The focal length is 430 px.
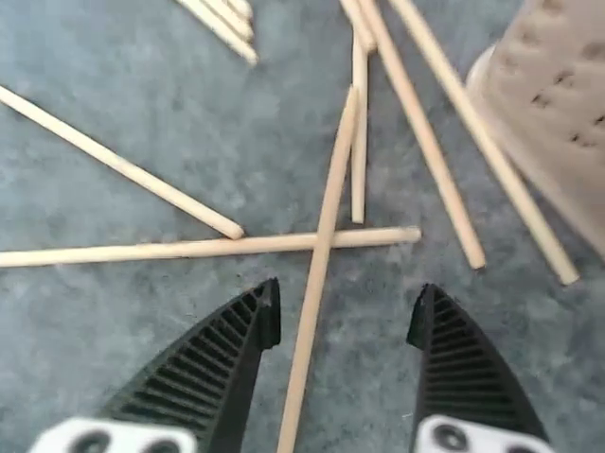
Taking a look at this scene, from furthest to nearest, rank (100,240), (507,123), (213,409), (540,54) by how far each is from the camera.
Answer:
(100,240)
(507,123)
(540,54)
(213,409)

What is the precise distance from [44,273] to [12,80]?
0.088 m

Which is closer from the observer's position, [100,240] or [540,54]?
[540,54]

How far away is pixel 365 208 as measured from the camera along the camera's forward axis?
16.2cm

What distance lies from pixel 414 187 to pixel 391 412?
0.082m

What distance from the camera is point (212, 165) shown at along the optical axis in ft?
0.566

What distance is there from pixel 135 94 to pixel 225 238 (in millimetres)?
74

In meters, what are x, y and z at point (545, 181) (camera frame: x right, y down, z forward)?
(0.085, -0.016, 0.149)

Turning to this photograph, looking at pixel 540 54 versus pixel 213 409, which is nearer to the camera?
pixel 213 409

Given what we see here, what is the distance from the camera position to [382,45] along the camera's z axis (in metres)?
0.170

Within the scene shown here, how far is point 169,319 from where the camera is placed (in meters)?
0.165

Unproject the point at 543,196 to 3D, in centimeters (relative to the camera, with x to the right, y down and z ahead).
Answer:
(8.7, -1.1, 15.3)

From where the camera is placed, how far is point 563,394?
0.146m

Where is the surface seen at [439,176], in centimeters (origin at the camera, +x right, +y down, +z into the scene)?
(5.1, -1.9, 15.9)

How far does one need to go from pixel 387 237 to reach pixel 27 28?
184mm

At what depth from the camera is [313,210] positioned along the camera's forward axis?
0.540ft

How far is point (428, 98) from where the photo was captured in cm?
16.6

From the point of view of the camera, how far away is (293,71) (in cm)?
17.4

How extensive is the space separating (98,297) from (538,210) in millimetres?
169

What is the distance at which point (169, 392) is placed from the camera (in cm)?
8.8

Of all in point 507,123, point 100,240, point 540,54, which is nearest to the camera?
point 540,54

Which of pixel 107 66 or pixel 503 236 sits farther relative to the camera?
pixel 107 66

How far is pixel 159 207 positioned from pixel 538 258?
0.474ft
